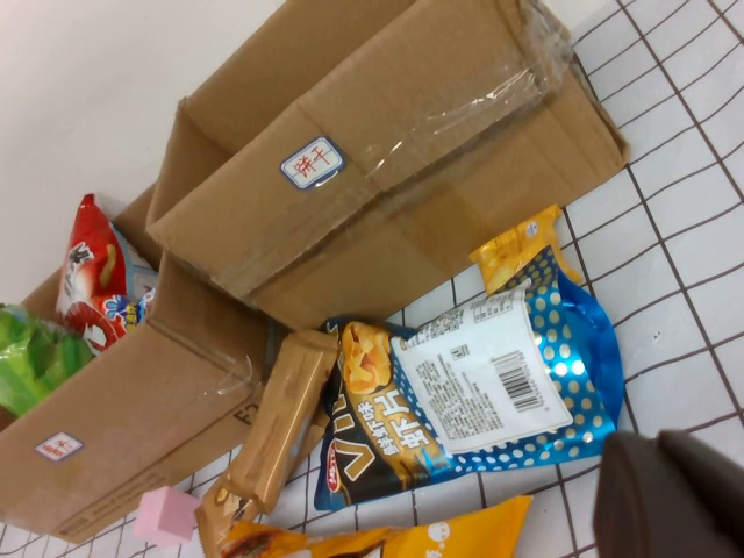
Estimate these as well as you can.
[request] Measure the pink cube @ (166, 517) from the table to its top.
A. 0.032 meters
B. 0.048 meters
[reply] A. 0.032 meters
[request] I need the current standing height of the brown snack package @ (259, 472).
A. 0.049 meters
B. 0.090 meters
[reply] A. 0.049 meters
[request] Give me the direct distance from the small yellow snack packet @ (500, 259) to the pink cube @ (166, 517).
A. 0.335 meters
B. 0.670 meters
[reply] A. 0.335 meters
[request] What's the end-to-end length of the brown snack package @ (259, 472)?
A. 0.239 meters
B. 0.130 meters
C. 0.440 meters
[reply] B. 0.130 meters
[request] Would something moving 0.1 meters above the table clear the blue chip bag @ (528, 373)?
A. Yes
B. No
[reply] A. Yes
